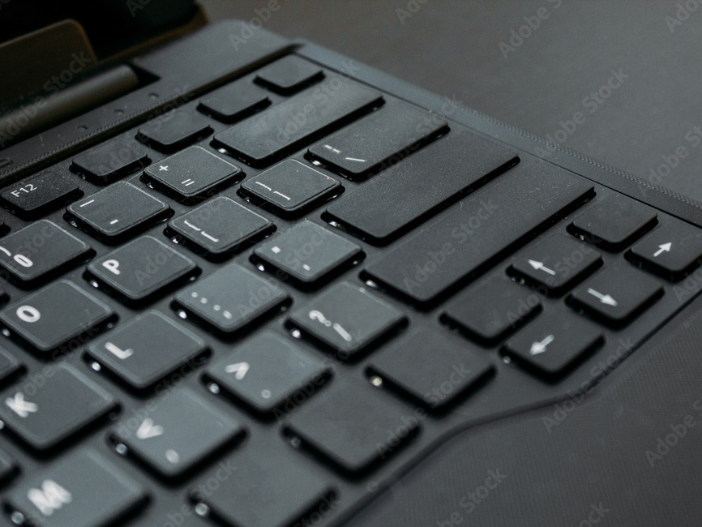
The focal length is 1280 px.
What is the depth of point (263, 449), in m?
0.20
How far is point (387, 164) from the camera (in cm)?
25.4
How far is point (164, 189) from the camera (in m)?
0.25
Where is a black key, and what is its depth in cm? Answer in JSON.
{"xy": [479, 232], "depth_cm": 23.4}
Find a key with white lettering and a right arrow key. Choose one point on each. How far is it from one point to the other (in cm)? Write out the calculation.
Key with white lettering: pixel (176, 434), depth: about 20.0 cm
Right arrow key: pixel (617, 294), depth: about 22.1 cm
Gap in the image plane: about 7.6 cm
Depth gap = 22.1 - 20.0 = 2.1 cm
Distance = sqrt(gap in the image plane^2 + depth gap^2) = sqrt(7.6^2 + 2.1^2) = 7.9 cm
